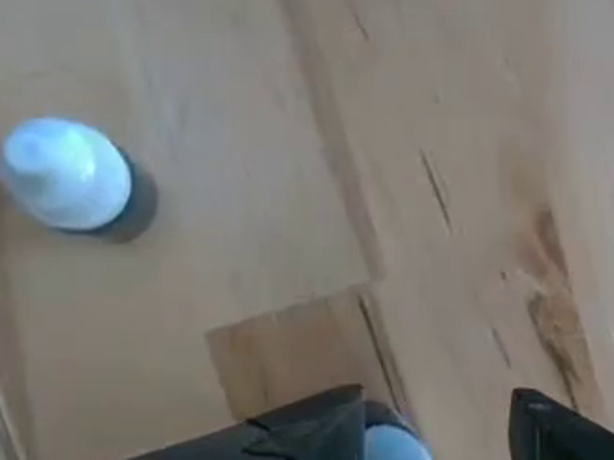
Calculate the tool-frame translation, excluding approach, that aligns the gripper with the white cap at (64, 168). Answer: You'd go 2.3 in to the left and 1.7 in up.
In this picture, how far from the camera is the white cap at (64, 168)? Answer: The camera is 3.6 in from the white cap at (64, 168).
